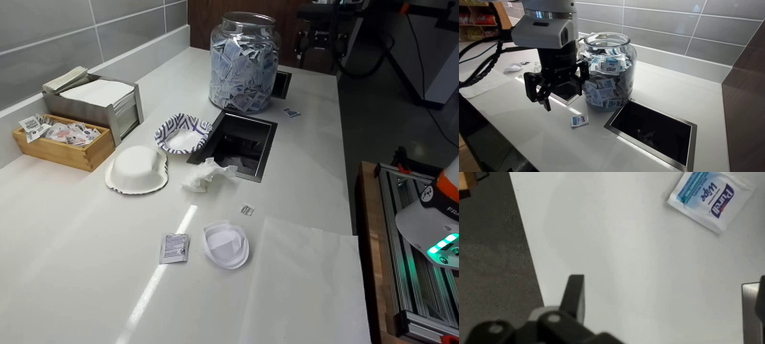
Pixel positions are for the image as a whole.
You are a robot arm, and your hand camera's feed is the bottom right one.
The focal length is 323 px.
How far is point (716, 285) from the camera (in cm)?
30.8
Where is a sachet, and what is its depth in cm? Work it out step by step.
Location: (709, 194)
Edge pixels: (682, 175), (739, 211)
Span in pixels = √((739 − 682)² + (211 − 175)²) = 67 px
True span ≈ 6.0 cm
Distance = focal length × true span / span in pixels = 323 × 6.0 / 67 = 28.9 cm
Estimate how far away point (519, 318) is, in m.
1.421
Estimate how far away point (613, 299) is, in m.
0.326
